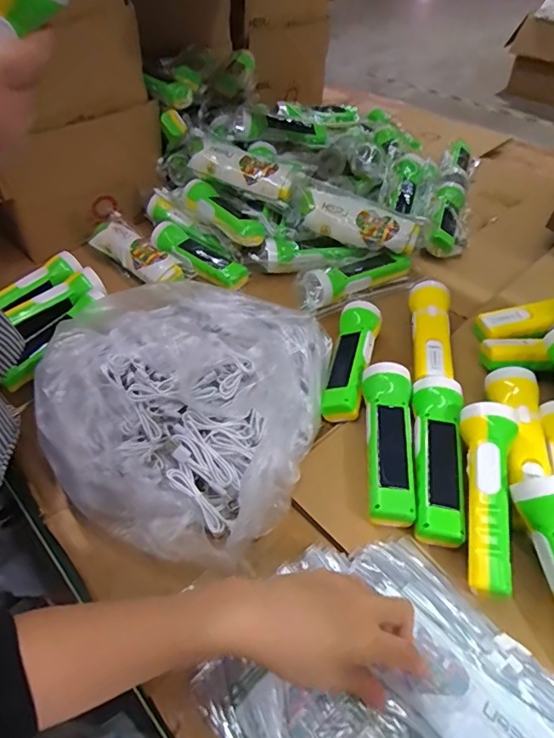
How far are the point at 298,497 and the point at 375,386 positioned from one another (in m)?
0.144

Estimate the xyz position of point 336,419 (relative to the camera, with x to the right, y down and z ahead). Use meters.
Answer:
(0.066, 0.057, 0.552)

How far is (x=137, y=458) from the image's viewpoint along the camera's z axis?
47.4cm

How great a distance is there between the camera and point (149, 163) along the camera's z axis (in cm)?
100.9

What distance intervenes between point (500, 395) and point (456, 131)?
826mm

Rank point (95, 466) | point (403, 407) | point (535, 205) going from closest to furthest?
1. point (95, 466)
2. point (403, 407)
3. point (535, 205)

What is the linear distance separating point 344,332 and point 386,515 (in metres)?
0.246

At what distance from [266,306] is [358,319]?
0.116 m

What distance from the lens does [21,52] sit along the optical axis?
284mm

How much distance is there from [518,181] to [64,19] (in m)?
0.876

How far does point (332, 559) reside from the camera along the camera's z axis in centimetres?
43.6

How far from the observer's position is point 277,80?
1.218 meters

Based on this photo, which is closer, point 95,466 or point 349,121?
point 95,466

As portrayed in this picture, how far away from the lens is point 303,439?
0.509 m

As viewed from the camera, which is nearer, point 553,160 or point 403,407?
point 403,407

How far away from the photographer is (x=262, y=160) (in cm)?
80.3

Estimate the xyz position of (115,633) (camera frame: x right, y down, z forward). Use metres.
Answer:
(-0.108, 0.176, 0.329)

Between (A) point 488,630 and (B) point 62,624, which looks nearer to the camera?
(B) point 62,624

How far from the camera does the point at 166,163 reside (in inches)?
33.80

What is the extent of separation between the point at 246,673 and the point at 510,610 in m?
0.229

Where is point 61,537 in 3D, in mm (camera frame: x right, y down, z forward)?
(-214, 167, 486)

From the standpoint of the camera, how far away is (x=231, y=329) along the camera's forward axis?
57.4 cm

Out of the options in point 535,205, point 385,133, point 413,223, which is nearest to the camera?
point 413,223
